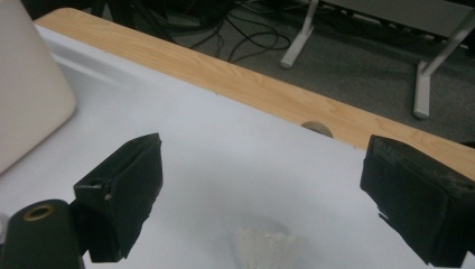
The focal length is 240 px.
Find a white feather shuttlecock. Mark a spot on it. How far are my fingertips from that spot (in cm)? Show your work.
Where the fingertips would meet: at (256, 148), depth ≈ 11.2 cm
White feather shuttlecock: at (269, 250), depth ≈ 23.9 cm
Ahead = object depth - fingertip depth = 23.9 - 11.2 = 12.7 cm
Right of the fingertips ≈ 2.3 cm
Down from the fingertips ≈ 10.8 cm
Total distance = √(ahead² + right² + down²) = √(12.7² + 2.3² + 10.8²) = 16.8 cm
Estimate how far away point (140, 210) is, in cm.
7.6
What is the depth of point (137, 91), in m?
0.346
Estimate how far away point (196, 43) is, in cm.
149.8
